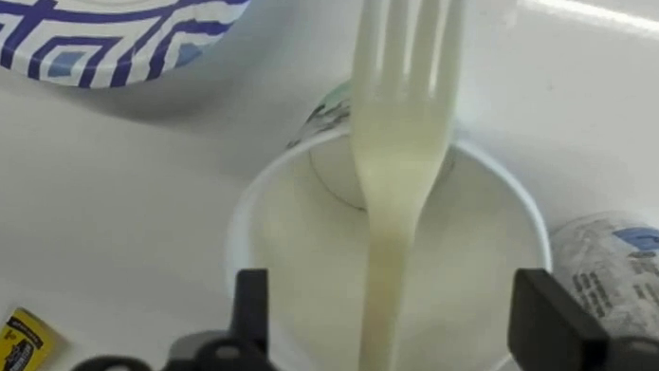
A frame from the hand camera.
> Which is nearer to us in this shot, the spot at (217, 233) or the patterned plate at pixel (64, 29)? Format: JSON
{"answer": "patterned plate at pixel (64, 29)"}
> How far into the scene is the spot at (302, 99), counting from the camera? I need it in centimeters. Format: JSON
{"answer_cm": 28.9}
> Which is at a greater distance from the camera, the spot at (145, 238) or the spot at (343, 125)? Format: JSON
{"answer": "spot at (145, 238)"}
